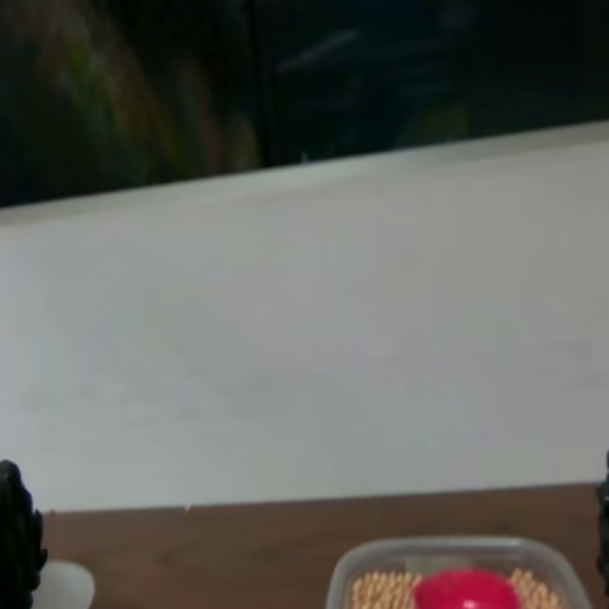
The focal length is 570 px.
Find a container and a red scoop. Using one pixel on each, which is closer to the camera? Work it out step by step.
Container: at (425, 555), depth ~ 41.9 cm
Red scoop: at (469, 604), depth ~ 36.5 cm
Depths: 36.5 < 41.9
Closer to the camera: red scoop
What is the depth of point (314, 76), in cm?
63.5
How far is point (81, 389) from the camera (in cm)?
67.8
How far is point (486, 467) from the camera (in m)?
0.635
